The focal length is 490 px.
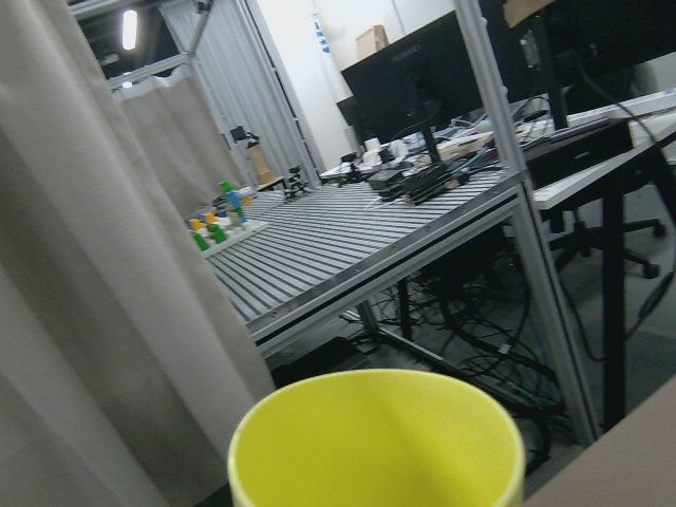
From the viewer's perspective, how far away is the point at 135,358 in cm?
70.8

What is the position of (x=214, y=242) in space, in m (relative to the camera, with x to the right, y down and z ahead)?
(-0.396, -0.042, 1.578)

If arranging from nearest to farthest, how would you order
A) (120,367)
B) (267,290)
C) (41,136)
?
(41,136)
(120,367)
(267,290)

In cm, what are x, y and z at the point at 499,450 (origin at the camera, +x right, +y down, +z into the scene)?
(4.9, 6.0, 15.0)

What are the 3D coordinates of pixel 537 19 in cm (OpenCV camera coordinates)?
(49.0, -58.2, 120.5)

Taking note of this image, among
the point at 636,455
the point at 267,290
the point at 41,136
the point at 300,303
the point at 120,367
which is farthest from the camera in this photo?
the point at 267,290

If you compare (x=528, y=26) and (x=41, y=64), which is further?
(x=528, y=26)

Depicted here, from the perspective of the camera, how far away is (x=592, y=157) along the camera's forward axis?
3.395ft

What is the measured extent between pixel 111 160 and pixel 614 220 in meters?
0.993

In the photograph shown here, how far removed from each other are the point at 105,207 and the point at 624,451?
1.967ft

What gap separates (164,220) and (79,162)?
0.141m

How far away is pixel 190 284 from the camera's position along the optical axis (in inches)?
28.11

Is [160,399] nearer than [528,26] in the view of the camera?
Yes

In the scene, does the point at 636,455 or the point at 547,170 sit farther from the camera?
the point at 547,170

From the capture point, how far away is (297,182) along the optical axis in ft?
6.654

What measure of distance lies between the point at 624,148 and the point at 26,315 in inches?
43.78

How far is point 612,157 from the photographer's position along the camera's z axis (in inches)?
40.72

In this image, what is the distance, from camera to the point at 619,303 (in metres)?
1.115

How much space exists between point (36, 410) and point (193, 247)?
11.44 inches

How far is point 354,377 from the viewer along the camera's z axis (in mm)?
177

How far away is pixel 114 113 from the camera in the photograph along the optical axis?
705mm

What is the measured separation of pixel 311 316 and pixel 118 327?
0.284 meters

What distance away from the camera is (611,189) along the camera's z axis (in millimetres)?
1049
